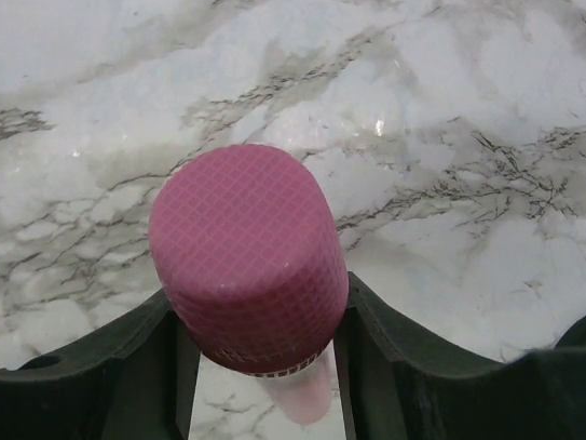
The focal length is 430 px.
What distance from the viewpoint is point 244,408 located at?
277 millimetres

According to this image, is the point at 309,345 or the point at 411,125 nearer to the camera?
the point at 309,345

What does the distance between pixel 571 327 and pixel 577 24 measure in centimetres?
20.7

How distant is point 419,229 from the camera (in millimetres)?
279

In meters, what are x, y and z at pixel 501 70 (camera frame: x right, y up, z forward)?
(0.133, 0.095, 0.273)

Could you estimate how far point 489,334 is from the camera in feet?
0.97

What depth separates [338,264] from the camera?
3.86 inches

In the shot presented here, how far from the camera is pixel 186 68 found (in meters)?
0.24

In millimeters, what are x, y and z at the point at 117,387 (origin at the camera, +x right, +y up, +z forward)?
(-29, -27, 68)

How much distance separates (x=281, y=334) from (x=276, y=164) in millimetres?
37

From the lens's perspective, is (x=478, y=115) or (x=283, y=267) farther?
(x=478, y=115)

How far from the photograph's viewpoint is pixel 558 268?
29.9cm

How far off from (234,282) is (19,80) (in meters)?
0.22

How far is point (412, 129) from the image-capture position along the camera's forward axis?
26.9 centimetres

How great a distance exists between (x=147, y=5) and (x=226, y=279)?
8.46 inches

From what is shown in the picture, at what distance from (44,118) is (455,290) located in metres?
0.28

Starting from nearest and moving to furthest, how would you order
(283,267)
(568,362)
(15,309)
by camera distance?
(568,362) < (283,267) < (15,309)

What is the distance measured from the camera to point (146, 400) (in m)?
0.08

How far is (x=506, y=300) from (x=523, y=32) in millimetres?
177

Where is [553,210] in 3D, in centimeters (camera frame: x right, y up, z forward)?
(17.9, 0.7, 29.2)

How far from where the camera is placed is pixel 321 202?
91 mm

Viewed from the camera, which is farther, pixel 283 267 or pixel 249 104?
pixel 249 104

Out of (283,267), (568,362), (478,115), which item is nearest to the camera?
(568,362)
